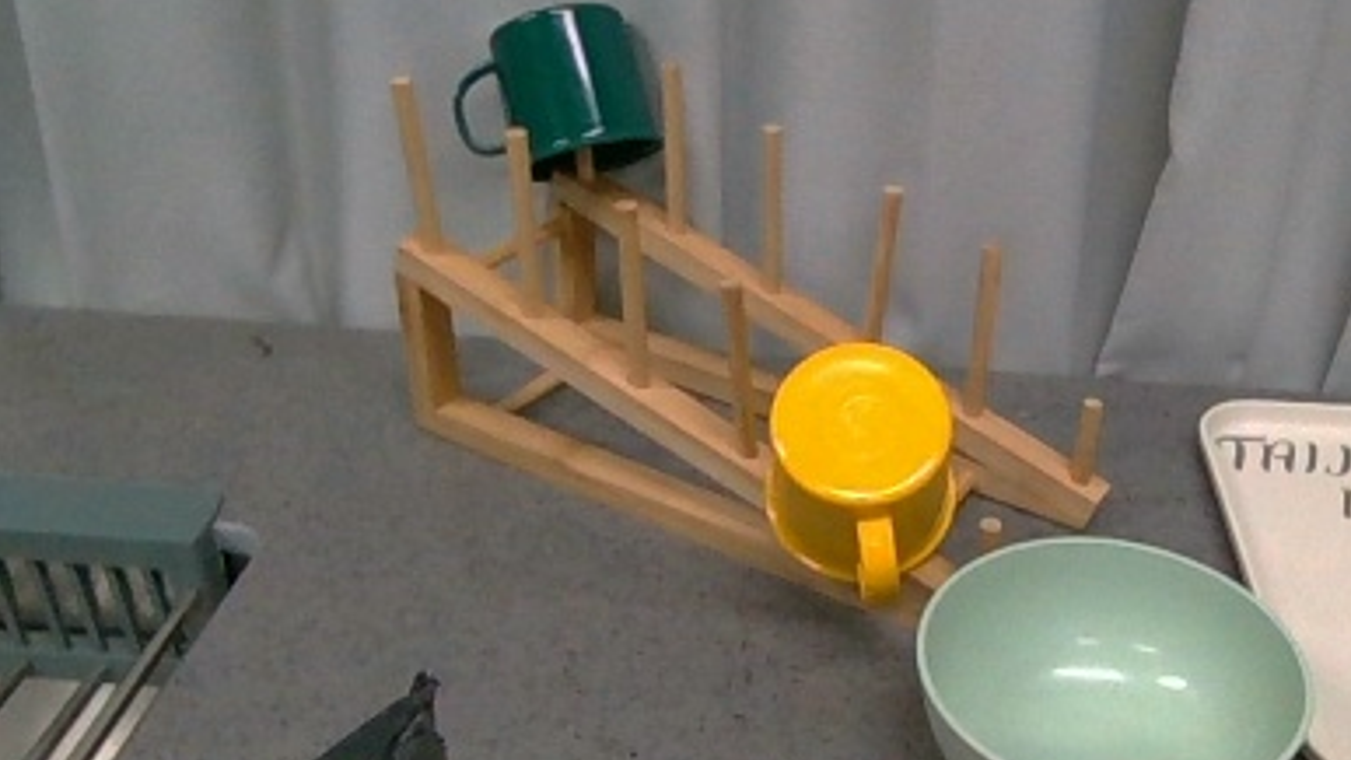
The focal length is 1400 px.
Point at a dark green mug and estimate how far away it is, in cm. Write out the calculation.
Pixel: (565, 85)
Edge pixels: (542, 11), (565, 171)
Apparent size = √((565 − 542)² + (171 − 11)²) = 162 px
True size ≈ 7.4 cm
Distance = focal length × true size ÷ apparent size = 1400 × 7.4 ÷ 162 = 64.0 cm
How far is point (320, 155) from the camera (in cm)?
73.1
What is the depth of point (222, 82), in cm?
70.3
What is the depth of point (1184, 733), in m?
0.518
